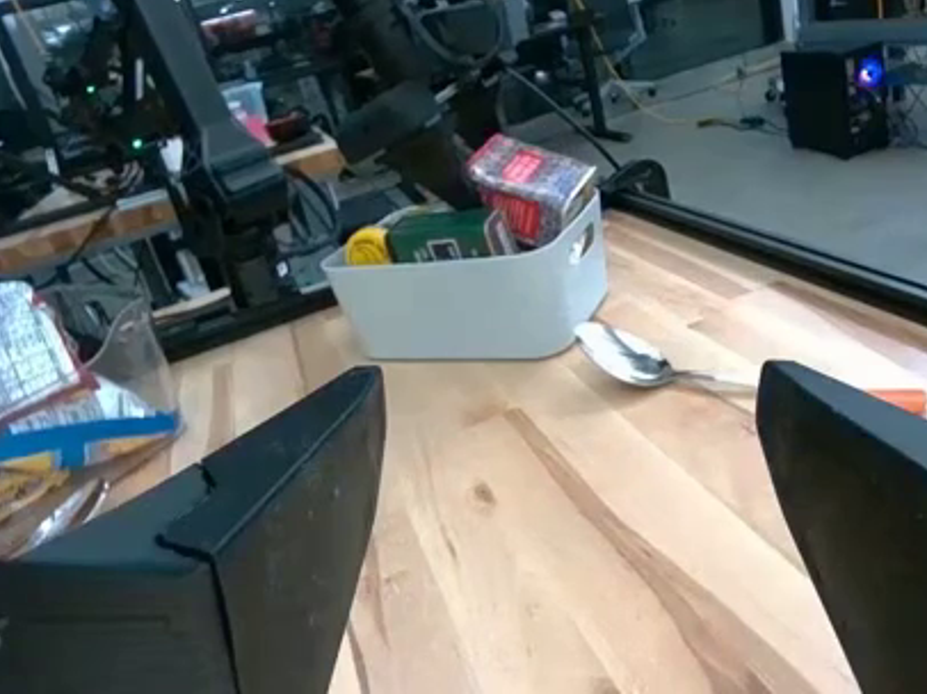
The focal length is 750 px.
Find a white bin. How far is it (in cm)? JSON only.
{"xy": [482, 307], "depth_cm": 51.8}
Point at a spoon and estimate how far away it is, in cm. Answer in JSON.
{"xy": [624, 354], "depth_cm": 47.2}
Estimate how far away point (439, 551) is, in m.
0.367
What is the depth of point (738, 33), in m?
5.197
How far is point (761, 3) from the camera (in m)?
5.155
